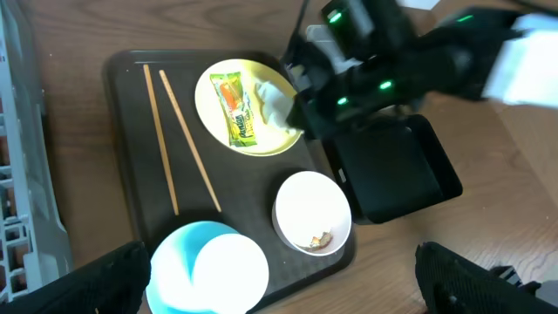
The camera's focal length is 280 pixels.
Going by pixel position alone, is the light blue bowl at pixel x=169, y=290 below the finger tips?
Yes.

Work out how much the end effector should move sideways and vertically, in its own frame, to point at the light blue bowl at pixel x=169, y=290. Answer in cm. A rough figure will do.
The in-plane displacement from the gripper axis to the light blue bowl at pixel x=169, y=290 amounts to 13 centimetres to the left and 21 centimetres down.

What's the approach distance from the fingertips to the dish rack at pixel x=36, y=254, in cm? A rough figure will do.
9 centimetres forward.

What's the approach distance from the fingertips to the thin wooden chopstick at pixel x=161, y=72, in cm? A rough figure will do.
38 centimetres forward.

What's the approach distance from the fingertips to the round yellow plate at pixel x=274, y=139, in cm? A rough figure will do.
36 centimetres forward.

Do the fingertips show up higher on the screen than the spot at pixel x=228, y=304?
Yes.

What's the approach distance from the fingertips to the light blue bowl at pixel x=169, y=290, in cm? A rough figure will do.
15 centimetres forward.

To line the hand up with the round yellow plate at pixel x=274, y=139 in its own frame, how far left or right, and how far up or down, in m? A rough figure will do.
Shift 0.01 metres to the left and 0.11 metres down.

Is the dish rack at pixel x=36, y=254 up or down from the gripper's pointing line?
In the tool frame, pointing straight at the dish rack at pixel x=36, y=254 requires the gripper to move down.

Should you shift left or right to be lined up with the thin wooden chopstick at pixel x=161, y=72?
Left!

